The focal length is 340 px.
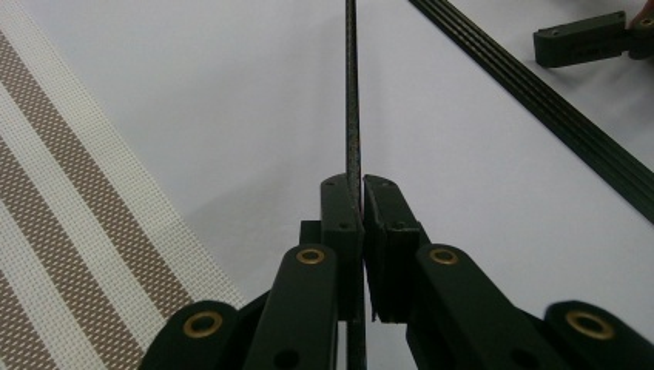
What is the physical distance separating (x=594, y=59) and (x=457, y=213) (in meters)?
0.122

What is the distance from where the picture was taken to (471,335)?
0.165 ft

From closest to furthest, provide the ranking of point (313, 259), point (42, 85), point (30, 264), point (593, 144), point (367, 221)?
1. point (313, 259)
2. point (367, 221)
3. point (30, 264)
4. point (42, 85)
5. point (593, 144)

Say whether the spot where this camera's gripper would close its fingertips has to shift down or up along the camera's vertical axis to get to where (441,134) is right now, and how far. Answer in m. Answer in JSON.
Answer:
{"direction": "up", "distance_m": 0.034}

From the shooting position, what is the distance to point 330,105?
169 millimetres

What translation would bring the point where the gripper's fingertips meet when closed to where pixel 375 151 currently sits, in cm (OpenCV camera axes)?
(1.4, -2.4, 5.0)

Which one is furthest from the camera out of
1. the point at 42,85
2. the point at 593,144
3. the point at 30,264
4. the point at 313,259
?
the point at 593,144

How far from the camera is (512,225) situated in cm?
16.0

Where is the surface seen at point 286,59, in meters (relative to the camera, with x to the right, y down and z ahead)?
(-0.022, -0.066, 0.176)

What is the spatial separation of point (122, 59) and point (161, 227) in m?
0.089

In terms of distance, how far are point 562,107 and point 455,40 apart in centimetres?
7.1

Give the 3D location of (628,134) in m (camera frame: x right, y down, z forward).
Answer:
(0.177, -0.030, 0.195)

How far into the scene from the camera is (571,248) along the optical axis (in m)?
0.160

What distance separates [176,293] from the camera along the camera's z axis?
0.416 ft

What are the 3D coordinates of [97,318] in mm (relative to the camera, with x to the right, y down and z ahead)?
(-83, 48, 120)

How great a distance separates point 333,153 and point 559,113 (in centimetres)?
13.3

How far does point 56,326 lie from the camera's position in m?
0.117

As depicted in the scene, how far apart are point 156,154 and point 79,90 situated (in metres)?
0.049

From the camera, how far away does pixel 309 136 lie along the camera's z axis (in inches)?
6.33

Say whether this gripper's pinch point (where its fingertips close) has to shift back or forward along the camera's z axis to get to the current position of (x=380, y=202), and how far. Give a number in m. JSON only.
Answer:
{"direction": "back", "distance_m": 0.025}

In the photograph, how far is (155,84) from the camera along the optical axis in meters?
0.159

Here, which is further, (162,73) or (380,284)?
(162,73)

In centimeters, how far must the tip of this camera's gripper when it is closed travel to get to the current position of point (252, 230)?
5.0

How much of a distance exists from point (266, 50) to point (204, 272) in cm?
11.6

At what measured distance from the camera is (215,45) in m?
0.172

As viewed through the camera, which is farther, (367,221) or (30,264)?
(30,264)

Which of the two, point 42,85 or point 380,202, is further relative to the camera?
point 42,85
